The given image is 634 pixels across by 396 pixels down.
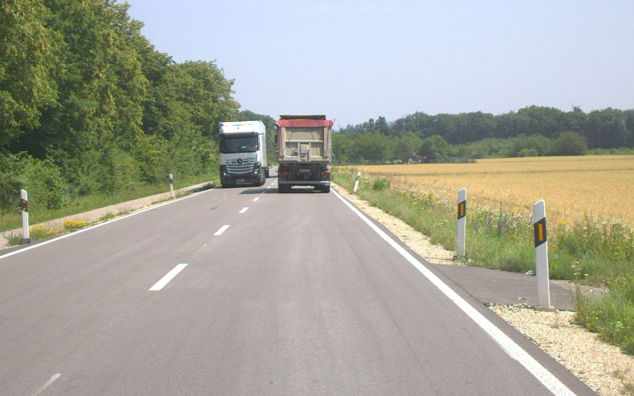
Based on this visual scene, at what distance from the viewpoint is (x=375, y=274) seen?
1829cm

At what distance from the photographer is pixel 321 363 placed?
1027 cm

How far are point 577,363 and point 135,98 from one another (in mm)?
67042

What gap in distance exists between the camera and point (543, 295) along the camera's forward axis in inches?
640

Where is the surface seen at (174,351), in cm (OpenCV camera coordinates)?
(-112, 120, 1077)

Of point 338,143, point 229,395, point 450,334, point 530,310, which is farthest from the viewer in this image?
point 338,143

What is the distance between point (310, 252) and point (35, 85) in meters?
28.7

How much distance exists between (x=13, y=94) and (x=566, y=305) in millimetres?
34451

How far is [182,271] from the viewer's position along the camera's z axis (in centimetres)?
1840

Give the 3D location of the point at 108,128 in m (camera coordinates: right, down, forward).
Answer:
(-9.77, -3.25, 64.16)

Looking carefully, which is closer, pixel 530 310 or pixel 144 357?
pixel 144 357

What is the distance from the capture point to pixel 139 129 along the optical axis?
3031 inches

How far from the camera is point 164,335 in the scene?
11.8 metres

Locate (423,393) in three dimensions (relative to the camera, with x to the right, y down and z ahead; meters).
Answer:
(0.70, 1.27, 8.97)

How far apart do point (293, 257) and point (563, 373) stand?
11.5 meters

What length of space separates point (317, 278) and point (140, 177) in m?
60.5

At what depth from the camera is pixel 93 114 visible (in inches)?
2519

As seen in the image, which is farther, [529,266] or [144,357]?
[529,266]

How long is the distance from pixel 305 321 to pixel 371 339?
1.32 meters

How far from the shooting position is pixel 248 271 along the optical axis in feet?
60.9

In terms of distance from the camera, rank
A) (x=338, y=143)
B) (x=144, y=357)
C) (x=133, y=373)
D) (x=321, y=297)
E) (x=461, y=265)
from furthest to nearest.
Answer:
(x=338, y=143) → (x=461, y=265) → (x=321, y=297) → (x=144, y=357) → (x=133, y=373)

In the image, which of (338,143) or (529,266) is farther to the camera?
(338,143)

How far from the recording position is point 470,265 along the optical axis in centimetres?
1985
